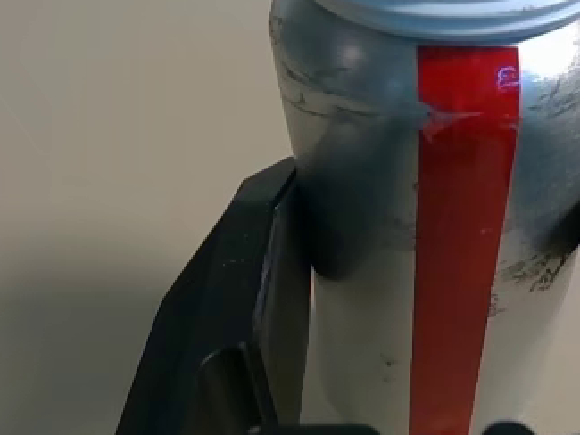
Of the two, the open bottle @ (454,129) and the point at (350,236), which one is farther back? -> the point at (350,236)
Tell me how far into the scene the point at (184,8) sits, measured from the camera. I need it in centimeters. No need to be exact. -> 31 centimeters
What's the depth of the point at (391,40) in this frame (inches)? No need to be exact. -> 3 inches
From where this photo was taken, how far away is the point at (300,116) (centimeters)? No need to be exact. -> 9 centimeters
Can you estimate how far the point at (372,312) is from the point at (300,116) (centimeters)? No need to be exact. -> 3 centimeters
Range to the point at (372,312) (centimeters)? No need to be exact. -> 11 centimeters
